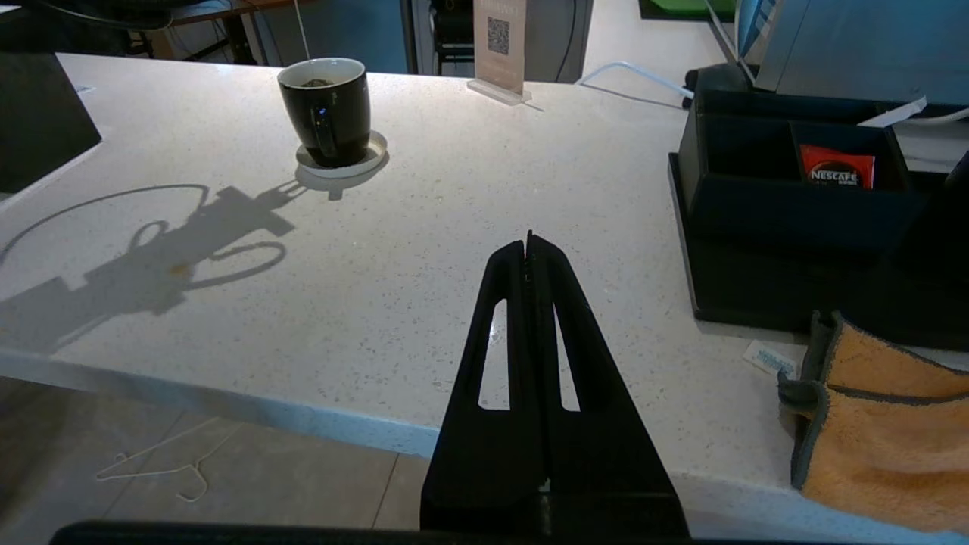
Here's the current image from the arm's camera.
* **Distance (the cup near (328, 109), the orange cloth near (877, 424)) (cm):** 49
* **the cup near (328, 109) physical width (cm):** 8
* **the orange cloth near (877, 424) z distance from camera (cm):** 27
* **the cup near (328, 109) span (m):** 0.12
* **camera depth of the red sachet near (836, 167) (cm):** 44
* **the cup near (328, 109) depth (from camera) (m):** 0.48
